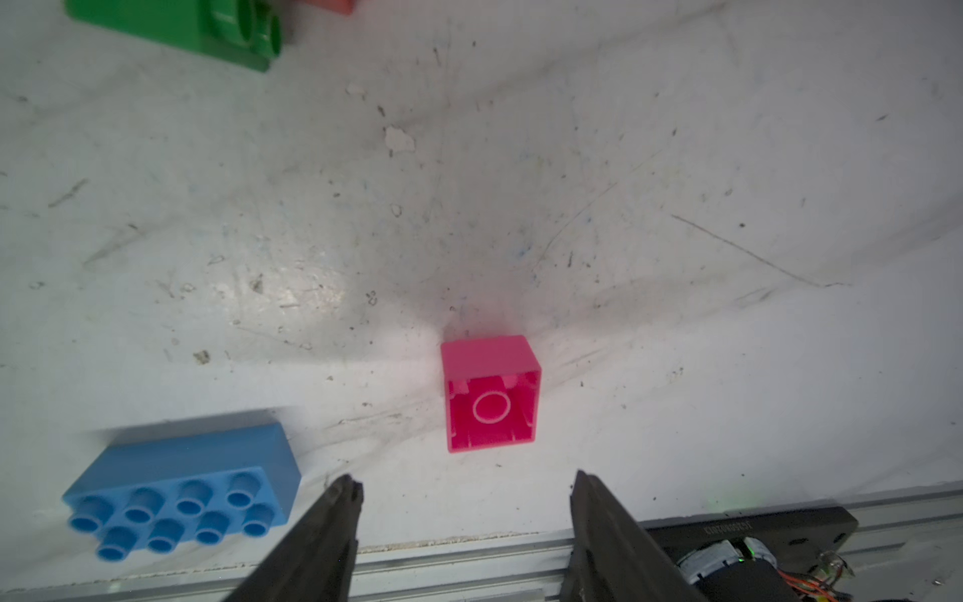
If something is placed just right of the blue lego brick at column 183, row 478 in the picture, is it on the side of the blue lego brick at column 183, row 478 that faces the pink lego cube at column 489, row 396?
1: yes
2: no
1
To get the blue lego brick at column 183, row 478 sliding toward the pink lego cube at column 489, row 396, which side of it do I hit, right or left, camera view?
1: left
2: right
1
